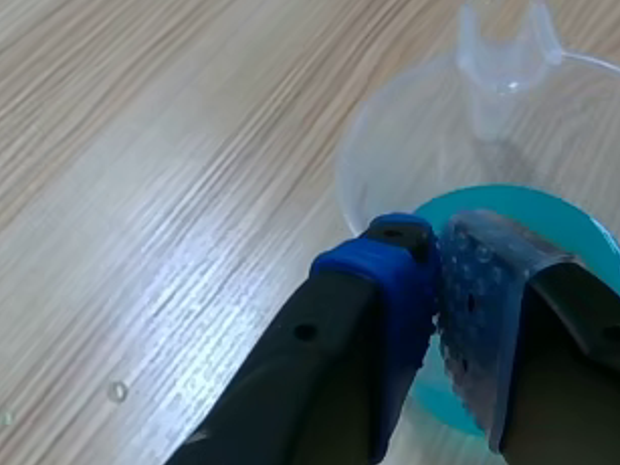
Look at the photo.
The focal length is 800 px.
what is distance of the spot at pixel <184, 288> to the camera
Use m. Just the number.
0.285
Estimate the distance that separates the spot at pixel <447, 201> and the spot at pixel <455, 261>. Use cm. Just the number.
14.2
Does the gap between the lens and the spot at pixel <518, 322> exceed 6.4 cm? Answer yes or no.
yes
